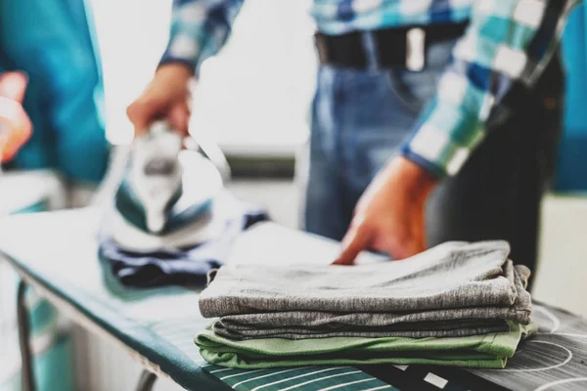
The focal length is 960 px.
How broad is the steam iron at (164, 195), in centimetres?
Best guess: 11.7 centimeters.
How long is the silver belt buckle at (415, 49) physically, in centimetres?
I'd say 5.3 centimeters.
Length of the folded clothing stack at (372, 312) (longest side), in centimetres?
It's 29.7 centimeters long.
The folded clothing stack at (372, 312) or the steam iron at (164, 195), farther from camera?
the steam iron
